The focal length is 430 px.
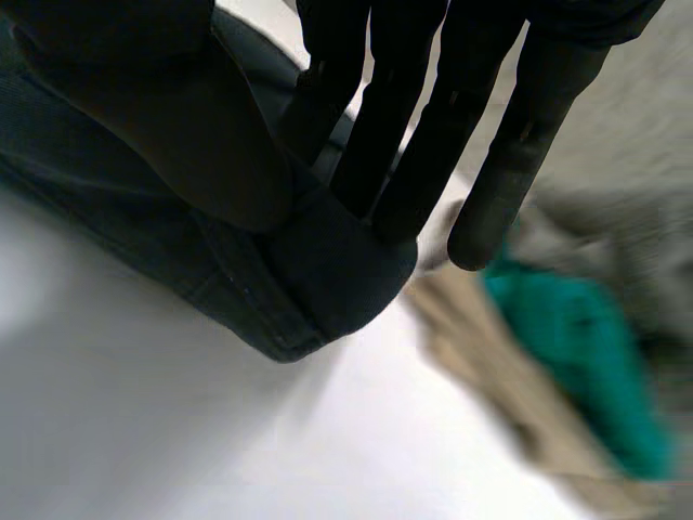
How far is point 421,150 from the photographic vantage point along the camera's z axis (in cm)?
12.4

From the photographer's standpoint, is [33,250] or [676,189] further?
[676,189]

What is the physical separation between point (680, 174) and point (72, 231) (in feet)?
2.336

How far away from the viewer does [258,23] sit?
465 millimetres

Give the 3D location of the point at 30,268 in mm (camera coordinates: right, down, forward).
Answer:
(-114, 4, 154)

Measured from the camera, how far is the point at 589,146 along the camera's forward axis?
601 mm

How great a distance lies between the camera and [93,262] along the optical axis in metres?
0.169

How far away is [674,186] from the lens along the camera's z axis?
59.1 centimetres

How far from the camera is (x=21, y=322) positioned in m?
0.144

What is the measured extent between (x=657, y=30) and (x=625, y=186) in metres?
0.200

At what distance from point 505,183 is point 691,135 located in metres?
0.620

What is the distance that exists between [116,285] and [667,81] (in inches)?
26.33

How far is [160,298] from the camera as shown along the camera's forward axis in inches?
7.02

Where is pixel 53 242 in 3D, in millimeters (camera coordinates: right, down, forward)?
(-112, -6, 164)

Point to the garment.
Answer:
(315, 275)

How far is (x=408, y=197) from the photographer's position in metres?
0.125

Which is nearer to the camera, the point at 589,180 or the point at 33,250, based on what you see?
the point at 33,250
